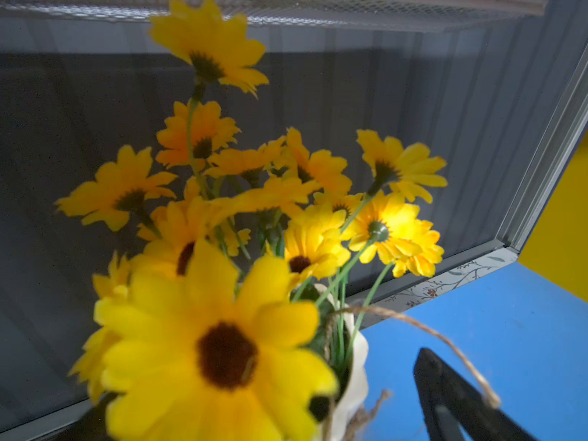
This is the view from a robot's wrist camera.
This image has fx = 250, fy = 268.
<question>How much is the distance from point (22, 190) to point (460, 168)? Use cm.</question>
<answer>Approximately 52.3 centimeters.</answer>
<question>Measure point (458, 392) to point (103, 108), straight line. Use cm.</question>
<answer>Approximately 26.3 centimeters.</answer>
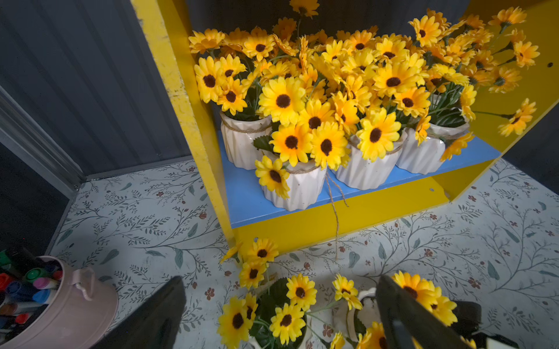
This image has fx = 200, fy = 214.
<question>How much is the distance from point (457, 216) to point (341, 128)? Use cm.</question>
<answer>Approximately 44.5 centimeters.</answer>
<question>Measure point (73, 177) to point (180, 217), straight line. Use cm.</question>
<answer>Approximately 32.1 centimeters.</answer>
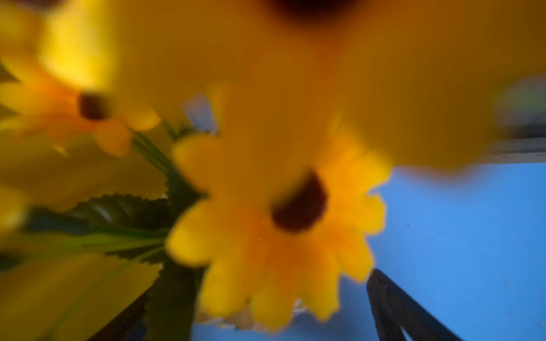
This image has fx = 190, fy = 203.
<question>How much is the distance from point (397, 310) to point (367, 284)? Use cm.</question>
<answer>Approximately 2.2 centimeters.</answer>
<question>Measure point (140, 320) to point (115, 320), straight line. Use cm.</question>
<answer>Approximately 0.7 centimeters.</answer>
